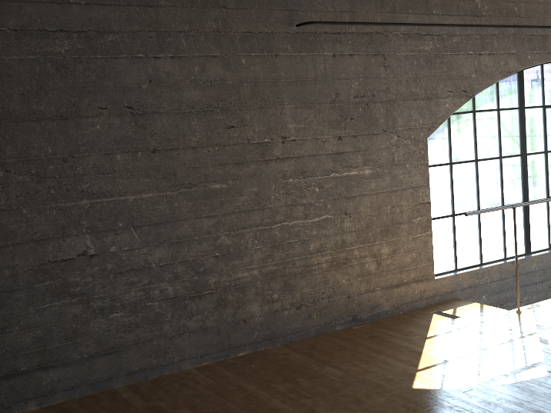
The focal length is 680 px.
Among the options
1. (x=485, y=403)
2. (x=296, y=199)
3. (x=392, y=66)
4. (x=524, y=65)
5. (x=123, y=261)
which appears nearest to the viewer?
(x=485, y=403)

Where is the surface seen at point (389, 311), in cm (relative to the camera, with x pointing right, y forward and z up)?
(90, 548, -83)

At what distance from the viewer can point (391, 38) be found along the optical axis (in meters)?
5.32

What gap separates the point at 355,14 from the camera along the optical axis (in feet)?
16.8

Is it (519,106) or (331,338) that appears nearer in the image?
(331,338)

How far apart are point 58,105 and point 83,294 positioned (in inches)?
45.4

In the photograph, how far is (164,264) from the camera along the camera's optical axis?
4.41 meters

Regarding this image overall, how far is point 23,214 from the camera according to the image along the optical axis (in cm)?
390

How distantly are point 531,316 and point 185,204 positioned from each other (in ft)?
9.12

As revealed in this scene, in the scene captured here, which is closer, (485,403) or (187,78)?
(485,403)

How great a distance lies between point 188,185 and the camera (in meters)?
4.46

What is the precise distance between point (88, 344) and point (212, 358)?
0.88 metres

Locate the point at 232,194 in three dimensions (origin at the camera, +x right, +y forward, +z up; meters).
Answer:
(-0.30, 4.64, 0.09)

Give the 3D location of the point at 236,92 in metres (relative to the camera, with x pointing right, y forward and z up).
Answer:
(-0.27, 4.61, 0.78)

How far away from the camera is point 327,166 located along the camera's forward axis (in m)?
5.06

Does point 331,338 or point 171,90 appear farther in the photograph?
point 331,338

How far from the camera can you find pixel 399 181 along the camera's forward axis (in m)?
5.46

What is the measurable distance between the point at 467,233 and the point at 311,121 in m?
17.7

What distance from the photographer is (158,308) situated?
4.40m

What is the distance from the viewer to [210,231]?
457cm

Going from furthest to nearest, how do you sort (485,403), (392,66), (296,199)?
(392,66), (296,199), (485,403)

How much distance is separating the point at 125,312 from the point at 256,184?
1245 mm

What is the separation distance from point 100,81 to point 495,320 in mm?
3361
